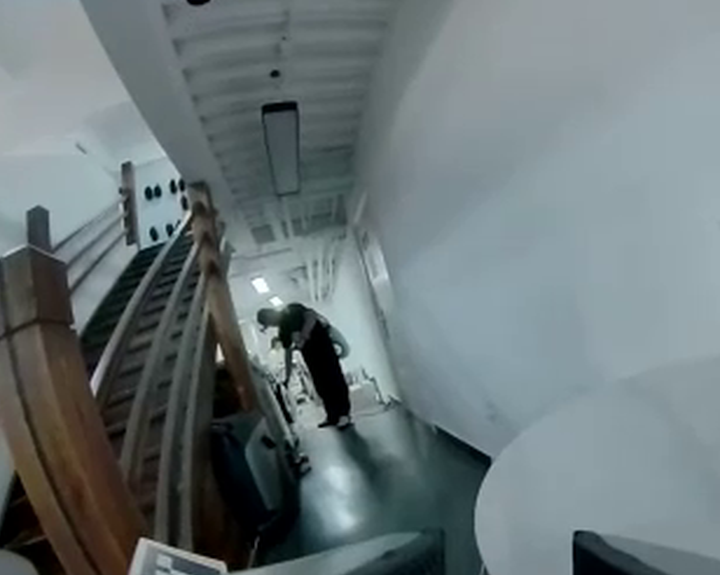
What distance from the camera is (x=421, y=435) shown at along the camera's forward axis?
2672 mm

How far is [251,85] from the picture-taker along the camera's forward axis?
2.254 meters

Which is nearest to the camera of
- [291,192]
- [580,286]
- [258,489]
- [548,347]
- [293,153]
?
[580,286]

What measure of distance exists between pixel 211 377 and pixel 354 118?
6.921 ft

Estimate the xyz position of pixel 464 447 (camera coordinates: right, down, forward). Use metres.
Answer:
(0.619, 1.028, 2.049)

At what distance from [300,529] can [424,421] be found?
4.784ft

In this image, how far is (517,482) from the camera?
27.7 centimetres

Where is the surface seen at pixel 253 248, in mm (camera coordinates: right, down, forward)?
(-1290, -474, 4586)

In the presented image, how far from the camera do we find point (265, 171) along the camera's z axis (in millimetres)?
3346

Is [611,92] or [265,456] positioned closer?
[611,92]

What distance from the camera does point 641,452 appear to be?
230 mm

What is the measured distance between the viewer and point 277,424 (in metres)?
2.901

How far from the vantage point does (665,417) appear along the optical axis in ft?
0.878

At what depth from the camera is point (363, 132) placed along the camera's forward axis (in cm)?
279.5

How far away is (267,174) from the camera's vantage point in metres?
3.385

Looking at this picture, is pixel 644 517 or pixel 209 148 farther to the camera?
pixel 209 148

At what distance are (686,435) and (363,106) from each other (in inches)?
114.94

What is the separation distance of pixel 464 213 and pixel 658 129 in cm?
91.1

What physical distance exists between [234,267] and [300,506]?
3142 mm

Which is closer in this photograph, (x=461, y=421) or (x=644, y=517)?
(x=644, y=517)

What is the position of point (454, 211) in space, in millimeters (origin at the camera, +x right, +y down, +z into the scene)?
(386, -336, 1500)

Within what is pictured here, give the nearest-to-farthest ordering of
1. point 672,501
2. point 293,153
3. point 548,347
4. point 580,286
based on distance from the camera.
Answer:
point 672,501 < point 580,286 < point 548,347 < point 293,153

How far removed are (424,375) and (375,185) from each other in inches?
57.71
